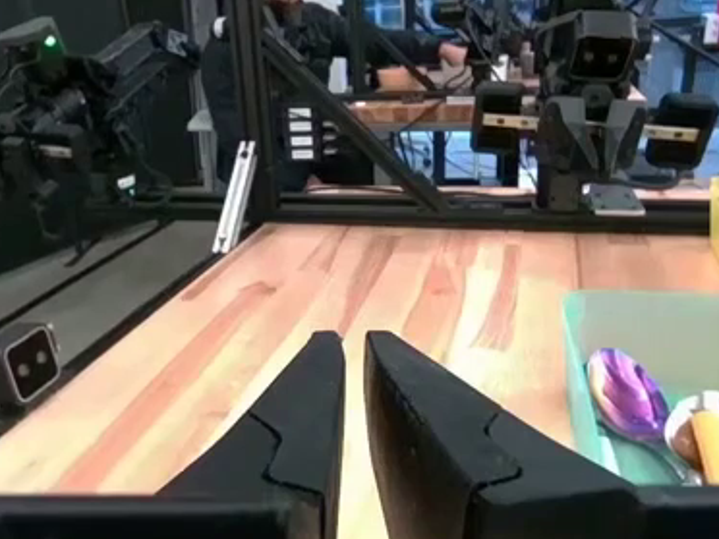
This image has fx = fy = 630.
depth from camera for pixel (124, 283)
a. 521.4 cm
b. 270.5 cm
b. 270.5 cm
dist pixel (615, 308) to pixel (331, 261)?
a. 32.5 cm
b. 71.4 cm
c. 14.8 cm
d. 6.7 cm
a. 32.5 cm
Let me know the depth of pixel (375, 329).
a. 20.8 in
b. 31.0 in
a. 20.8 in
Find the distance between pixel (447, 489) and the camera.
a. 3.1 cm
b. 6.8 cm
b. 6.8 cm
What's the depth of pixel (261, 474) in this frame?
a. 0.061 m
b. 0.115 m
a. 0.061 m
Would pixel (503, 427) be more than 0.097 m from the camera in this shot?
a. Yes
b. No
b. No
